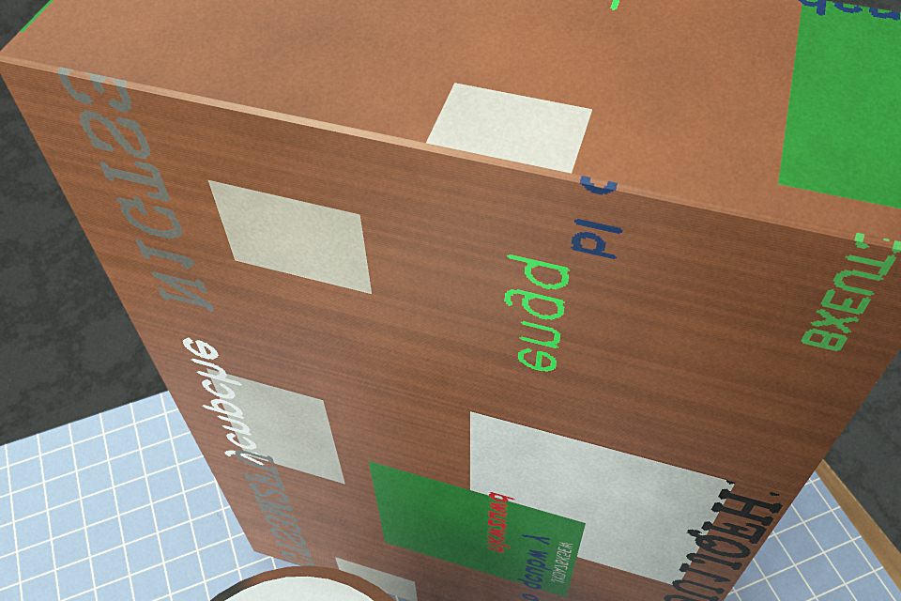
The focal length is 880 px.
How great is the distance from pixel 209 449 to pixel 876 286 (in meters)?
0.197

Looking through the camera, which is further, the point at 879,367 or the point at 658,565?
the point at 658,565

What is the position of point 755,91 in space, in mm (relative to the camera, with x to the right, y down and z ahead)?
(49, -34, 143)

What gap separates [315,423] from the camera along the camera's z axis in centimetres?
22.9

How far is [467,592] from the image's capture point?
0.296 metres

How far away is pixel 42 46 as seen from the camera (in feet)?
0.503

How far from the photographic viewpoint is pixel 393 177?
144 millimetres

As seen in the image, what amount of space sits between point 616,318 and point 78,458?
0.281 m

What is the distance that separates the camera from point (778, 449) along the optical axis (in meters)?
0.172

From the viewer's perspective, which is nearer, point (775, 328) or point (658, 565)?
point (775, 328)

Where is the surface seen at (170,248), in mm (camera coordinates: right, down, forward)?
(-58, -11, 183)

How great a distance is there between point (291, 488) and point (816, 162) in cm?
19.0

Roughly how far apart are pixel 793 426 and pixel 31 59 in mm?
151

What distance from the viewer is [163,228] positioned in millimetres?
178

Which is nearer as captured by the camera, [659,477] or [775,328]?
[775,328]

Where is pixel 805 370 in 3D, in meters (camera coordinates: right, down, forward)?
(0.061, 0.012, 0.150)

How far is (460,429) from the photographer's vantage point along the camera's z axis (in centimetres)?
20.6

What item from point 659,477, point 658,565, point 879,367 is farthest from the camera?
point 658,565

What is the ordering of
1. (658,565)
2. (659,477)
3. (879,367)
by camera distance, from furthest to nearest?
(658,565) → (659,477) → (879,367)

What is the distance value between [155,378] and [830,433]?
1.397m

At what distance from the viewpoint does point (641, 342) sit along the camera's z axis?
0.520ft

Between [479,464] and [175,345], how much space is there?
0.264 ft

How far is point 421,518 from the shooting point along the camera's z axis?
0.844 feet
